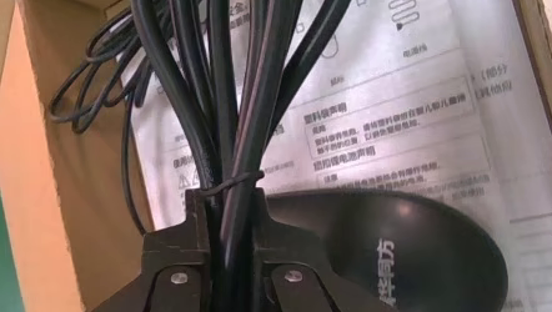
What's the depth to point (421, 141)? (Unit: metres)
0.202 m
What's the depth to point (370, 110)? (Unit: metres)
0.208 m
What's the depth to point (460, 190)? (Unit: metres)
0.197 m
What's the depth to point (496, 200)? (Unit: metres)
0.193 m
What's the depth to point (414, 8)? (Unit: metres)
0.204 m
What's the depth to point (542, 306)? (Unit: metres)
0.187 m
